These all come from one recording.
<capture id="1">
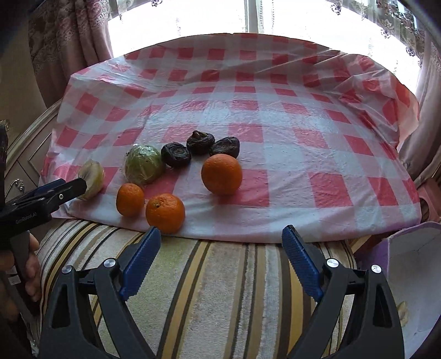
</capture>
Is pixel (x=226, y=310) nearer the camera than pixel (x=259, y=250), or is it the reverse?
Pixel (x=226, y=310)
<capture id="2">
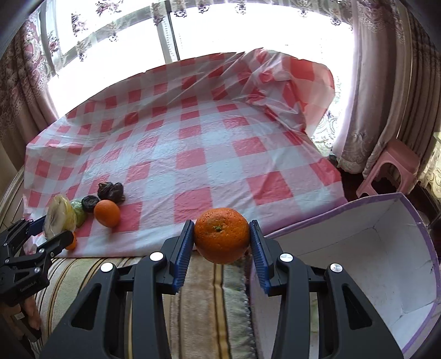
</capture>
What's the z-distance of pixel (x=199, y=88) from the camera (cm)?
Approximately 53.9 centimeters
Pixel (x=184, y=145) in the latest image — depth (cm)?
Approximately 35.7 centimeters
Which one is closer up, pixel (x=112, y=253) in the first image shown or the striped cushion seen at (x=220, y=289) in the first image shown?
The striped cushion seen at (x=220, y=289) in the first image shown
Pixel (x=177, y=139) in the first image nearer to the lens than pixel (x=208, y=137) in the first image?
No
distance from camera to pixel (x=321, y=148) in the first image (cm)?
Approximately 23.8 centimeters
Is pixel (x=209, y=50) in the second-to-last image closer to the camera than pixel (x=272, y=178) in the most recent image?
No
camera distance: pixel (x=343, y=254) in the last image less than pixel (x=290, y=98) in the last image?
Yes
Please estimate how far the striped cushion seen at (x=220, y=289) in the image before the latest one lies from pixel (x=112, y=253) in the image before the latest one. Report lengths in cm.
Approximately 11.1 centimeters
